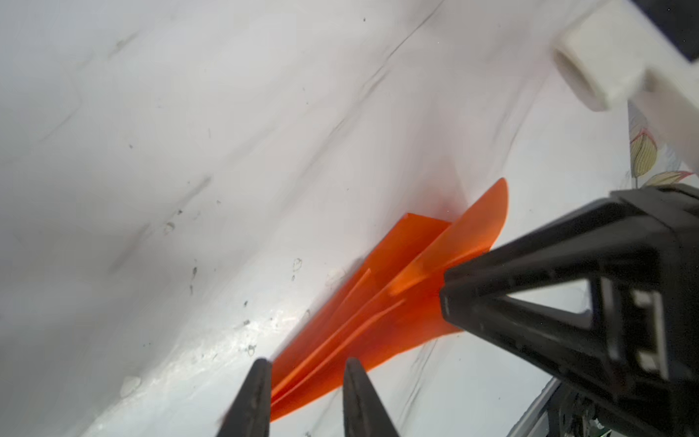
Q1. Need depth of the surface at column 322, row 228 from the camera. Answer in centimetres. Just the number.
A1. 16.1

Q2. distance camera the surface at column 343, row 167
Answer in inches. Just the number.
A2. 6.6

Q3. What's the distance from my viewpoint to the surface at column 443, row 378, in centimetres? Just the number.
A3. 23.9

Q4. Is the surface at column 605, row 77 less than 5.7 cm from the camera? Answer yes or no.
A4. no

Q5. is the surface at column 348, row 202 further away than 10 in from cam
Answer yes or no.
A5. no

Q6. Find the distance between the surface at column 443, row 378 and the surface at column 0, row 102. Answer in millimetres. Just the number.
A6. 259

